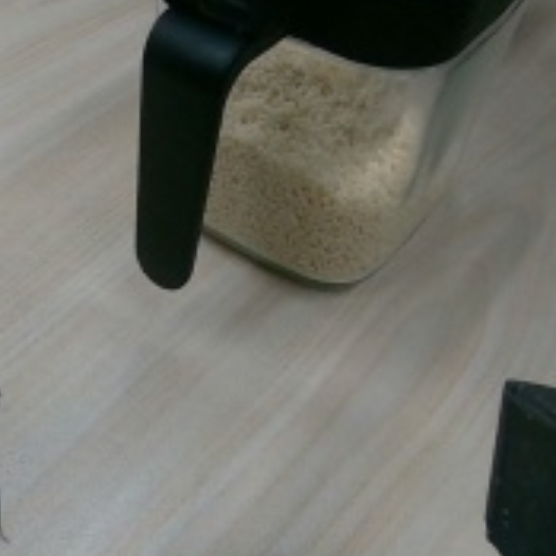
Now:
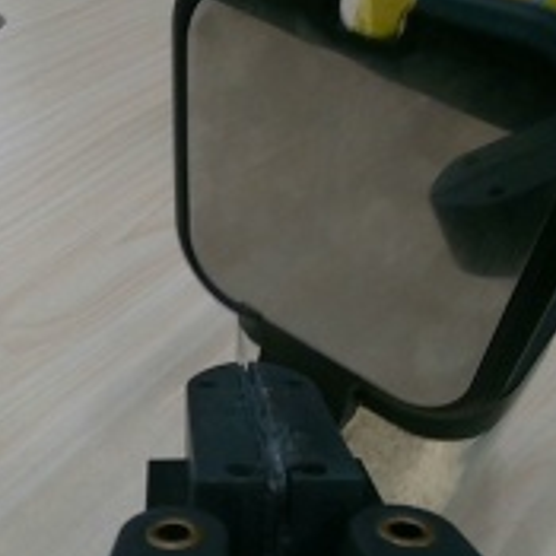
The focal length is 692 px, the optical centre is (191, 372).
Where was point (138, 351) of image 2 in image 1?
[56, 101]
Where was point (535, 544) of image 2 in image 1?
[492, 280]
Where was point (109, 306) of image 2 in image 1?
[25, 61]
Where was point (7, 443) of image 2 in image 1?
out of view
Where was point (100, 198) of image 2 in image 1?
out of view
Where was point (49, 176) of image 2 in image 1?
out of view
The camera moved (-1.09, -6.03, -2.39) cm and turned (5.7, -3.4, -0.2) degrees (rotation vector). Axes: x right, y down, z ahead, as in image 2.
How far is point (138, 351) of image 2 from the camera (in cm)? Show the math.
Match in image 1: (56, 101)
Lens distortion: small
Corrected for the turn = (56, 101) rotated by (-5.7, 3.4, 0.2) degrees = (103, 179)
Disparity in y = 179 − 351 = -172 px
Pixels from centre = 179 − 372 = -193 px
Depth = (focal length × move down − pixels from centre × move ahead) ÷ disparity = (692 × (-6.03) − (-193) × (-2.39)) ÷ (-172) = (-4172.76 − 461.27) ÷ (-172) = -4634.03 ÷ (-172) = 26.9 cm
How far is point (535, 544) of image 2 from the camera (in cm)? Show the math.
Match in image 1: (492, 280)
Lens distortion: small
Corrected for the turn = (492, 280) rotated by (-5.7, 3.4, 0.2) degrees = (540, 349)
Disparity in y = 349 − 544 = -195 px
Pixels from centre = 349 − 372 = -23 px
Depth = (focal length × move down − pixels from centre × move ahead) ÷ disparity = (692 × (-6.03) − (-23) × (-2.39)) ÷ (-195) = (-4172.76 − 54.97) ÷ (-195) = -4227.73 ÷ (-195) = 21.7 cm
